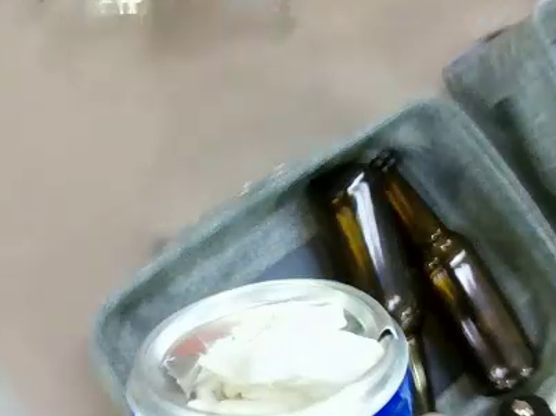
please estimate depth for the blue-and-white can @ (269, 413)
Give it in inches. Answer in a sentence.
The blue-and-white can @ (269, 413) has a depth from the camera of 3.2 in.

Which one is more in the foreground, pixel (17, 87) or pixel (318, 285)? Answer in a sentence.
Comparing pixel (17, 87) with pixel (318, 285), the nearer to the camera is pixel (318, 285).

Is the distance from the camera to the brown bottles @ (446, 279) greater than the distance to pixel (450, 46)? True or false?
False

